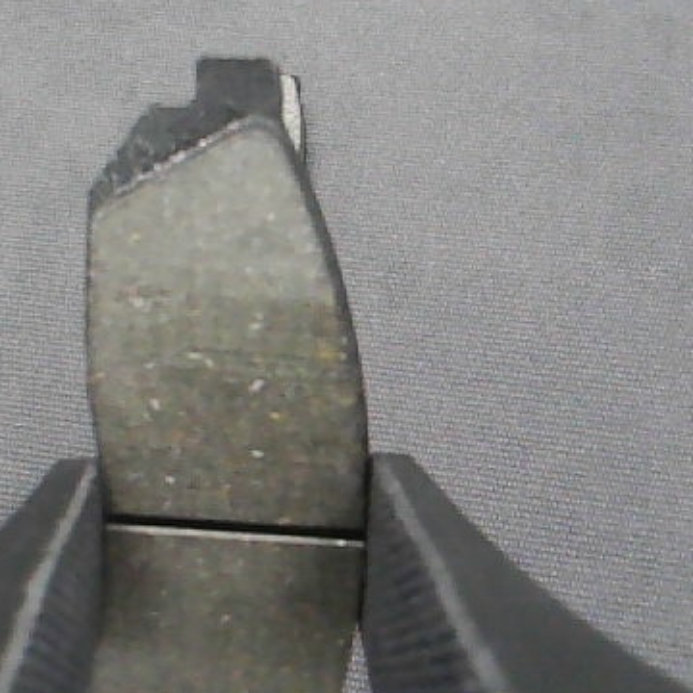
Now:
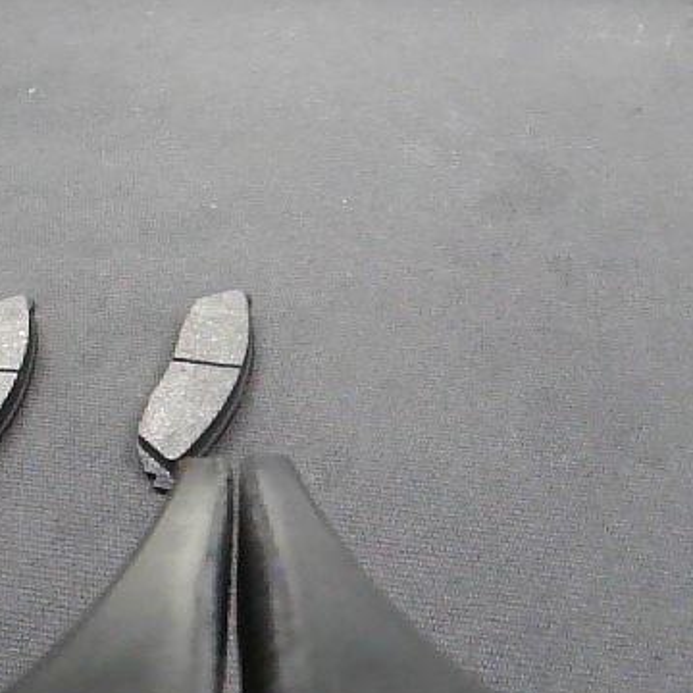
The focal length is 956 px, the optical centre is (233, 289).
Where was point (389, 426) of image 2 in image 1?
[459, 236]
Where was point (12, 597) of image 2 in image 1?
[69, 433]
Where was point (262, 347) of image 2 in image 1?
[315, 143]
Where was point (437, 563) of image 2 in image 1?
[510, 391]
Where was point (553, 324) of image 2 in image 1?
[648, 104]
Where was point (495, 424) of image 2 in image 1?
[577, 231]
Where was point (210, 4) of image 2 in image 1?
out of view
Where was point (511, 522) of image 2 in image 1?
[590, 345]
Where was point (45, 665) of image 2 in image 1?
on the gripper
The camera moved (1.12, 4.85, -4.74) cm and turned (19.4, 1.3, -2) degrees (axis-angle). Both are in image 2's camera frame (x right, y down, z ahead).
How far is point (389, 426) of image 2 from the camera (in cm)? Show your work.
Same point in image 1: (459, 236)
Lens distortion: small
With the camera's turn undone = (459, 236) rotated by (-19.4, -1.3, 2) degrees = (441, 575)
Parallax in y = 575 - 426 = 149 px
Pixels from centre = 575 - 289 = 286 px
Depth = (focal length · move down - pixels from centre · move ahead) / parallax = (956 · 4.85 - 286 · (-4.74)) / 149 = (4636.6 - (-1355.64)) / 149 = 5992.24 / 149 = 40.2 cm
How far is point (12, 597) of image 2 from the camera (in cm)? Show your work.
Same point in image 1: (69, 433)
Lens distortion: small
With the camera's turn undone = (69, 433) rotated by (-19.4, -1.3, 2) degrees = (14, 791)
Parallax in y = 791 - 597 = 194 px
Pixels from centre = 791 - 289 = 502 px
Depth = (focal length · move down - pixels from centre · move ahead) / parallax = (956 · 4.85 - 502 · (-4.74)) / 194 = (4636.6 - (-2379.48)) / 194 = 7016.08 / 194 = 36.2 cm
